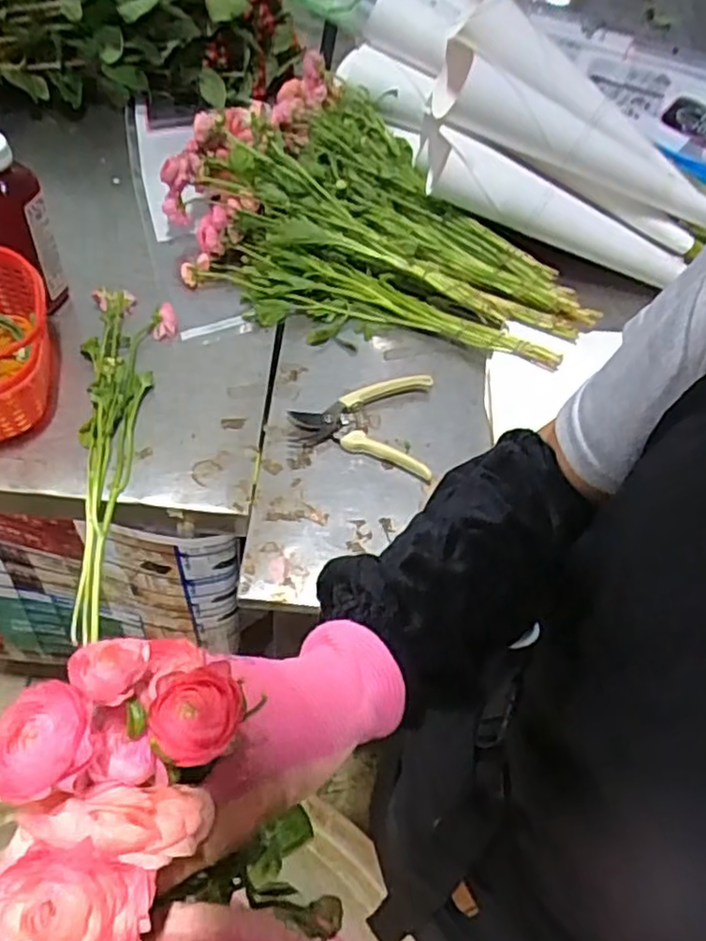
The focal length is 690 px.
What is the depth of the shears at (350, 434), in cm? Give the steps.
Edge pixels: (288, 412), (431, 482)
Real size across the view ≈ 17.2 cm
Size in the image = sqrt((431 - 288)^2 + (482 - 412)^2) = 159 px
Depth = focal length * real size / size in the image = 690 * 17.2 / 159 = 74.6 cm
